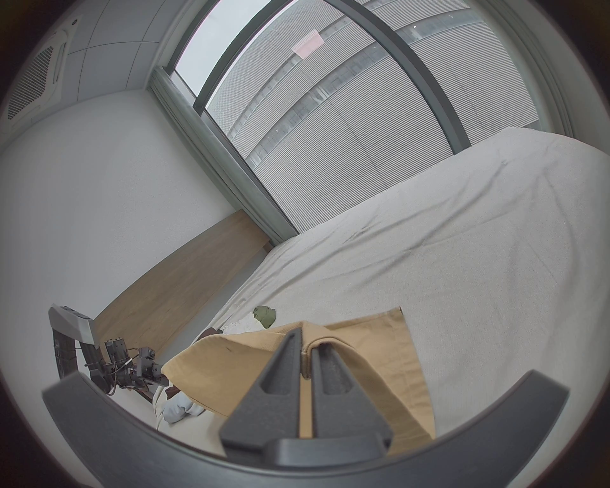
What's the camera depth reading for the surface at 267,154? 119.4 cm.
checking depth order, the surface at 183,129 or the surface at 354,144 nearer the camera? The surface at 354,144.
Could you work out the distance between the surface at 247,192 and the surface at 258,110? 66.0 cm.
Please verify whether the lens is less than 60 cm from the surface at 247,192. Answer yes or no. No.
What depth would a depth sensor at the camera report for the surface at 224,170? 121.3 cm.
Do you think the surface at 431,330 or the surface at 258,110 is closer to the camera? The surface at 431,330.
